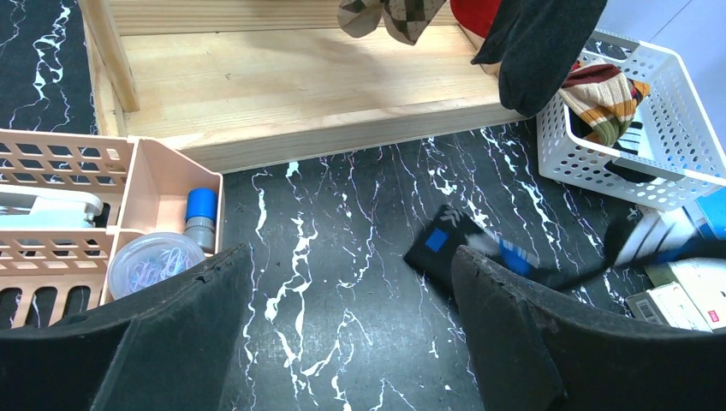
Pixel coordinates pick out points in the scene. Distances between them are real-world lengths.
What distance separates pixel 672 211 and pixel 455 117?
1.119 ft

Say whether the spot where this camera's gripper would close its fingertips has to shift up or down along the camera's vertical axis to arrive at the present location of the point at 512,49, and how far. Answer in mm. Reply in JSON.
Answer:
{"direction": "up", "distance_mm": 139}

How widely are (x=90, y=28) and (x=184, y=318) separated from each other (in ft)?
1.08

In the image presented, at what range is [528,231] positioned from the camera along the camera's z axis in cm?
46.2

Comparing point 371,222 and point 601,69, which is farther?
point 601,69

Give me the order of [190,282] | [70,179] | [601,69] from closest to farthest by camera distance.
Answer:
[190,282], [70,179], [601,69]

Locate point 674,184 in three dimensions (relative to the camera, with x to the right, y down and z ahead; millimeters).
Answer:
(401, -31, 461)

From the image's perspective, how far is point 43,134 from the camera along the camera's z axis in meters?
0.27

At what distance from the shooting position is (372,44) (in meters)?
0.56

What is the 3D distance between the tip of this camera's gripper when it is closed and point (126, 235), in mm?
191

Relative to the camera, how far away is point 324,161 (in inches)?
17.18

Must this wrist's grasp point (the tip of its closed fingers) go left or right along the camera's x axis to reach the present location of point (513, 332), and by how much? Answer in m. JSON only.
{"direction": "right", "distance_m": 0.042}

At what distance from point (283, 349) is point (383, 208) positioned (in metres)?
0.19

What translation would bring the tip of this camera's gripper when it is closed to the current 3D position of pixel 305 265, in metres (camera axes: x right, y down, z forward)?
(-0.048, 0.038, 0.218)

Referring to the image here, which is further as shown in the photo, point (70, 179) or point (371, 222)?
point (371, 222)

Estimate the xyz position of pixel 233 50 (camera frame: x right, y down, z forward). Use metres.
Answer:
(-0.161, -0.207, 0.480)

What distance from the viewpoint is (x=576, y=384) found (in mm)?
66

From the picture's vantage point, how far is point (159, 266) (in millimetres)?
251

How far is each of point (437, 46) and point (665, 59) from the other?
37.5 centimetres

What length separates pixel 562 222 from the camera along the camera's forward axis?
0.48 m

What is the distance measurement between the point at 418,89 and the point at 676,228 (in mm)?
408

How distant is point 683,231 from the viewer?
1.659ft

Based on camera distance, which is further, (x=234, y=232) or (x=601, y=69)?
(x=601, y=69)

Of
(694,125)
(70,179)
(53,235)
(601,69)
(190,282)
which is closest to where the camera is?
(190,282)

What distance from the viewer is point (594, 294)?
438 millimetres

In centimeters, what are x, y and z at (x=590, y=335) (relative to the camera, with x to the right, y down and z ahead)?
(4.0, 2.2, 6.3)

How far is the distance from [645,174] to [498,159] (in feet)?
0.57
